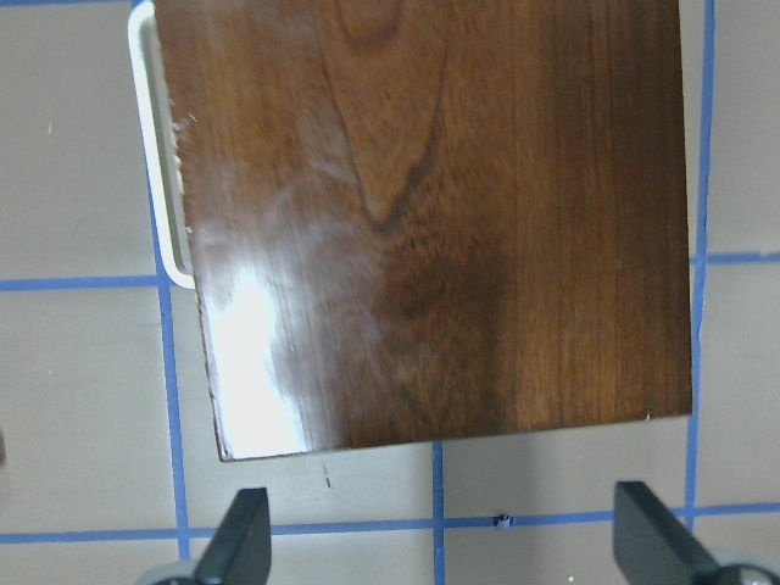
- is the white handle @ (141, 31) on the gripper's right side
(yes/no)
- No.
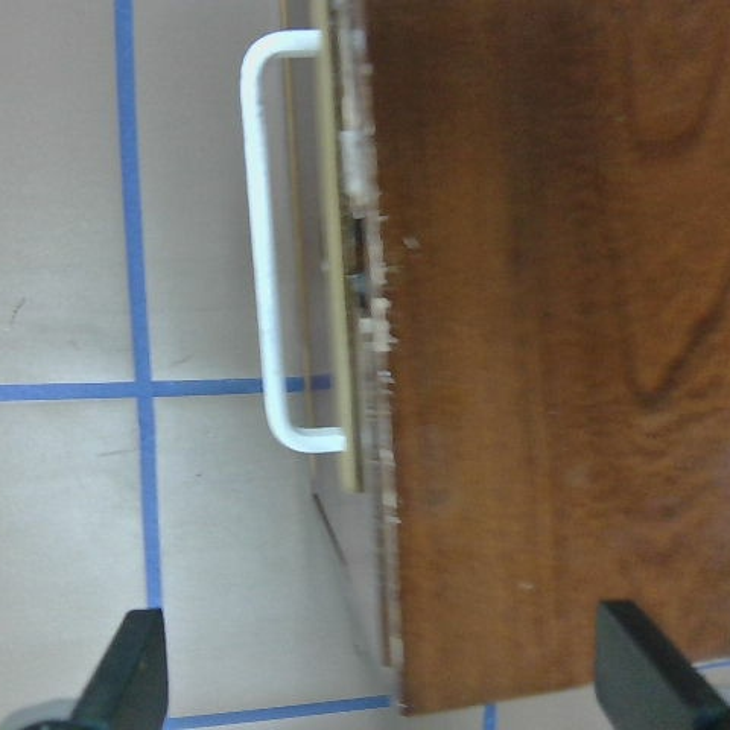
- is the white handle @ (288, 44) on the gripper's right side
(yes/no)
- No.
